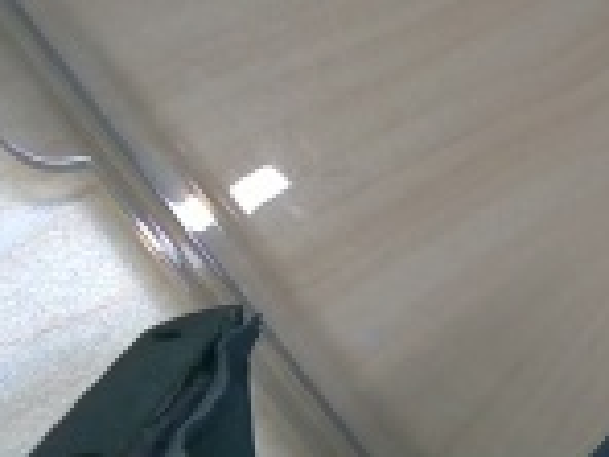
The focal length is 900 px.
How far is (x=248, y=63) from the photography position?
0.149 m

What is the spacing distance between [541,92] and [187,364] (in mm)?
107

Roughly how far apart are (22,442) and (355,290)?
0.163 feet

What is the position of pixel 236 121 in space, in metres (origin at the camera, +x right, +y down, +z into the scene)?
(-0.010, -0.016, 0.143)

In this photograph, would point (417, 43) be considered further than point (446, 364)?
Yes

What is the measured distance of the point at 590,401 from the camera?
0.137 meters

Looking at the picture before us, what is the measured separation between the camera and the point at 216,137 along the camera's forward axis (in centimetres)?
14.1

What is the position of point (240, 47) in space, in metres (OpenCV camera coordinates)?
(-0.009, -0.029, 0.150)

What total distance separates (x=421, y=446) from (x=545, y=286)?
3.7 cm

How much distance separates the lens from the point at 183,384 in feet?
0.266

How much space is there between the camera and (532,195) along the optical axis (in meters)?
0.154

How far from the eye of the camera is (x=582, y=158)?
0.161 metres

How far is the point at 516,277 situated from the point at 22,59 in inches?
3.18

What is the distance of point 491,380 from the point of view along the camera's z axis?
134mm

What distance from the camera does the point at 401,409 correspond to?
0.419 ft

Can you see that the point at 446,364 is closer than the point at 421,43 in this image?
Yes

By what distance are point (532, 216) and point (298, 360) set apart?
0.169 feet

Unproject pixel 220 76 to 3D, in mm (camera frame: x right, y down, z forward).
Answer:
(-12, -23, 146)

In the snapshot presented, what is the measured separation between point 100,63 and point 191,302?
0.040 meters

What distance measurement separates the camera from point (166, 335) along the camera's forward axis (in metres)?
0.091
